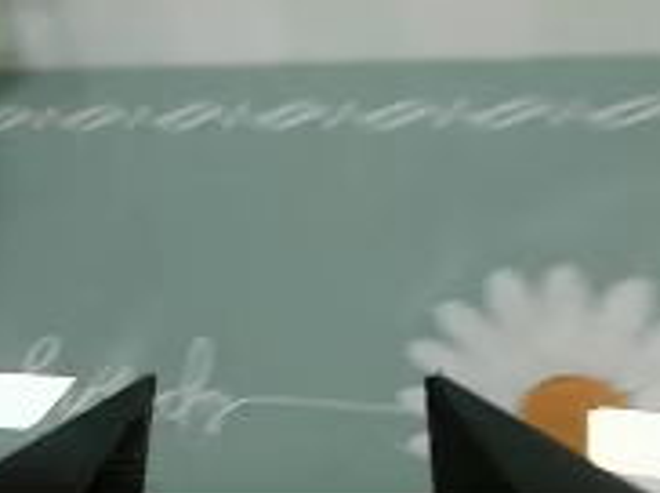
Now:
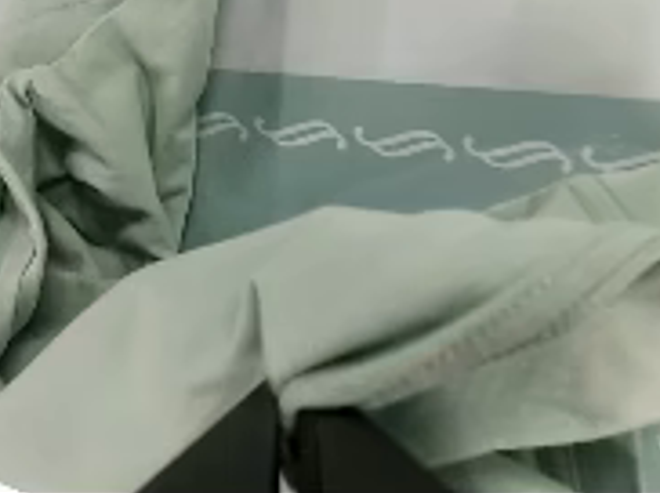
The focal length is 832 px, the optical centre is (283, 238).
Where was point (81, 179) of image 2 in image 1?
out of view
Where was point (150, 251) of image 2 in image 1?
out of view
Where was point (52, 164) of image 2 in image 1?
out of view
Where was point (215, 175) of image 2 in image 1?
out of view
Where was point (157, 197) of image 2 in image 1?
out of view
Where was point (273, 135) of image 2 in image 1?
out of view
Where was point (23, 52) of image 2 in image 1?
out of view
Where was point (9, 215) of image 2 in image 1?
out of view
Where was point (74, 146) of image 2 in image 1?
out of view
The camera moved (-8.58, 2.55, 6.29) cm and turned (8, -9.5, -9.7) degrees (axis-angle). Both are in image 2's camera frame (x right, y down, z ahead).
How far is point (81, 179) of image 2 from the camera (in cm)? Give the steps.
Same point in image 1: out of view, so can't triangulate
Depth by eye ~ 28.1 cm
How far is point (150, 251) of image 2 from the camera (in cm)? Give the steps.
Same point in image 1: out of view, so can't triangulate
Depth by eye ~ 28.9 cm
